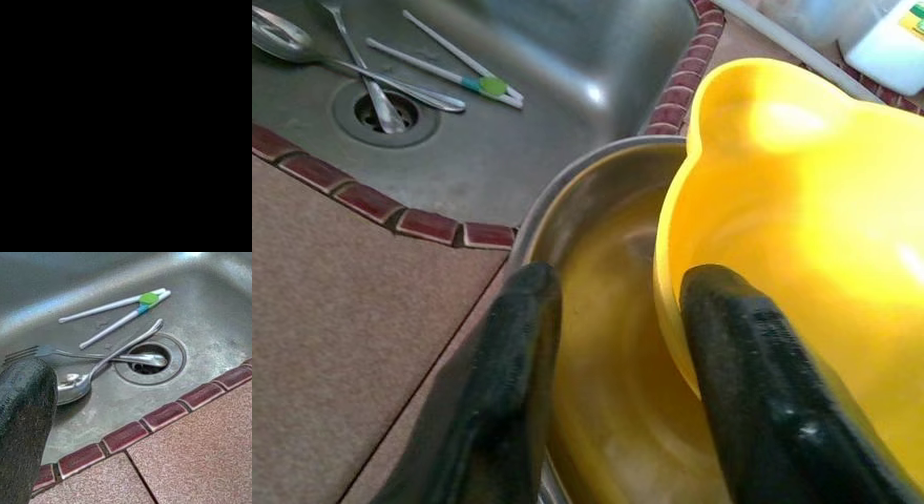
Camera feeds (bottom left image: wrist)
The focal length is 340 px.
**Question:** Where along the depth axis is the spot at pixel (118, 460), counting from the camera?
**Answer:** Around 5.2 inches.

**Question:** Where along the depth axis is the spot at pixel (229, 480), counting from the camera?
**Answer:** Around 4.8 inches.

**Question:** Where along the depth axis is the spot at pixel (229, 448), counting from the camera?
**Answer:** Around 5.1 inches.

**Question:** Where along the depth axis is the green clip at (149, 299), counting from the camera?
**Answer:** Around 17.4 inches.

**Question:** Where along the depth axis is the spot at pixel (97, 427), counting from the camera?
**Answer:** Around 13.2 inches.

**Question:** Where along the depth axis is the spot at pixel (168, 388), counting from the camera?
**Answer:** Around 14.1 inches.

